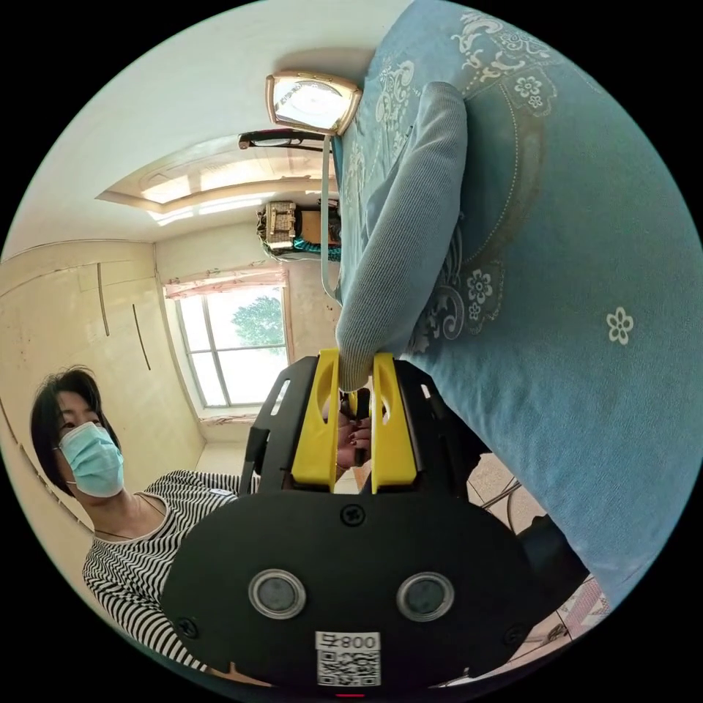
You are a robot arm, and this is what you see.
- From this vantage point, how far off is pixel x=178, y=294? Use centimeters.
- 312.9 centimeters.
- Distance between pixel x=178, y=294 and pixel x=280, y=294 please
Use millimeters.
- 2240 millimeters.
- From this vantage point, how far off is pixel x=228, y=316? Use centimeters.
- 375.4 centimeters.
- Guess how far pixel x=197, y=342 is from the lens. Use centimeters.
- 390.3 centimeters.
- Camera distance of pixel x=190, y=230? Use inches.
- 104.2 inches.
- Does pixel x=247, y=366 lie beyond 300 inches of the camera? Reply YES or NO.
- NO.
